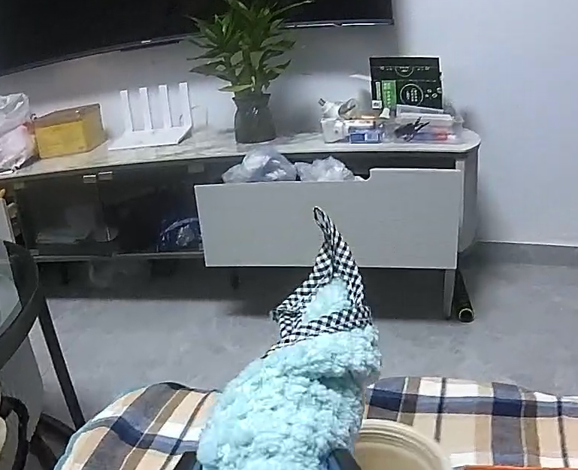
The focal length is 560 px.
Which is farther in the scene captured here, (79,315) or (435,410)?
(79,315)

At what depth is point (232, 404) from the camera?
131 millimetres

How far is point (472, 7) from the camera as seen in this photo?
4.860 feet

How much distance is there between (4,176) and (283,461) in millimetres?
1622

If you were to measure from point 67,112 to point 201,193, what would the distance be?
664mm

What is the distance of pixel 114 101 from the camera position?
5.742ft

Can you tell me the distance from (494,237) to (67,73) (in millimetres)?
1506

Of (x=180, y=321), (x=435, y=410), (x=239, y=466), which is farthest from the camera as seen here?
(x=180, y=321)

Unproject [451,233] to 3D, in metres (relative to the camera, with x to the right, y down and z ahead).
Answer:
(0.369, -0.010, 1.244)

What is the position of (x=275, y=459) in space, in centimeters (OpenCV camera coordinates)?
(-0.3, 4.8, 11.5)

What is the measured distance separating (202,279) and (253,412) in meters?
1.648

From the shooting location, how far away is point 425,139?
53.03 inches

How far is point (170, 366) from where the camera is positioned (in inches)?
51.77

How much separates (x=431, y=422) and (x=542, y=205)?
1.390 meters

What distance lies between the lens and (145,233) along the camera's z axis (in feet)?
5.170

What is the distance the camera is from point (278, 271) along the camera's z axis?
1.751 meters

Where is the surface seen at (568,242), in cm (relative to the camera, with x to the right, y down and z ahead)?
(91.7, -0.4, 168.2)

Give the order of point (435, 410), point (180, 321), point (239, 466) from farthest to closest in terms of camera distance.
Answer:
point (180, 321) > point (435, 410) > point (239, 466)

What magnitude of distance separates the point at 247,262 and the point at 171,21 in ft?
2.571

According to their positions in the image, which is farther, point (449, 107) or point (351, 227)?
point (449, 107)

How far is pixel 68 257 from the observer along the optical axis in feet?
5.160

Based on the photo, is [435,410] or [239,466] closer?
[239,466]

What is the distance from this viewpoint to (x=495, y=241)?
1.736m
